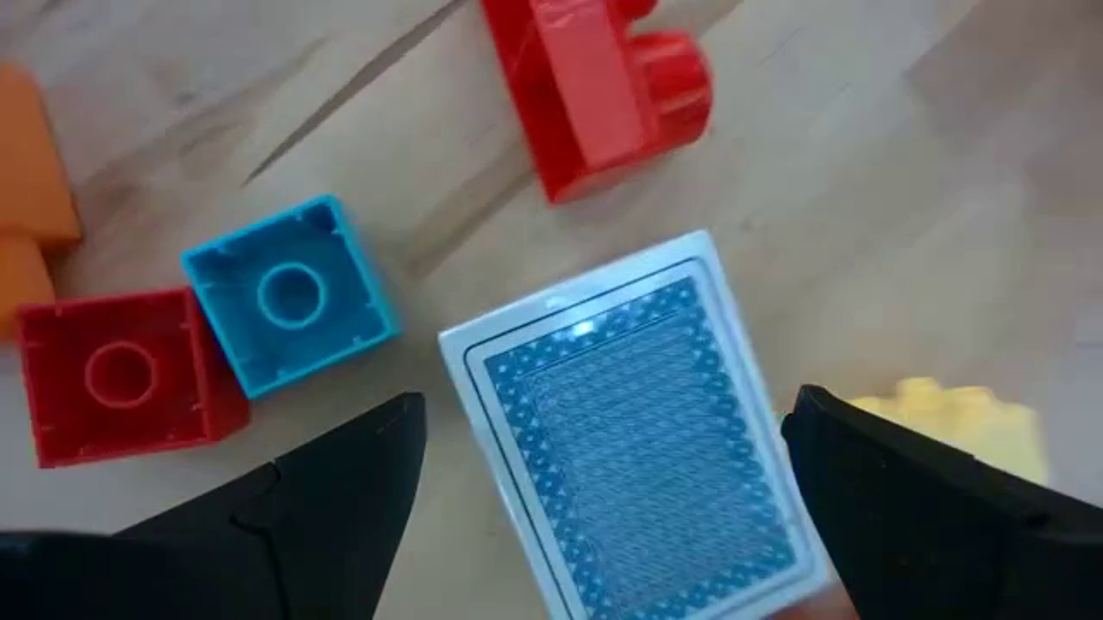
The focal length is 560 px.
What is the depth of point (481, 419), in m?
0.12
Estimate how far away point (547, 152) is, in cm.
12.8
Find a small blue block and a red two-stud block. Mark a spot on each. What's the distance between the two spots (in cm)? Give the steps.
Small blue block: pixel (288, 291), depth ≈ 11.5 cm
Red two-stud block: pixel (128, 376), depth ≈ 11.1 cm
Gap across the image ≈ 3.5 cm
Depth gap = 11.5 − 11.1 = 0.4 cm
Total distance = √(gap across the image² + depth gap²) = √(3.5² + 0.4²) = 3.5 cm
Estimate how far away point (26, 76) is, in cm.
12.2
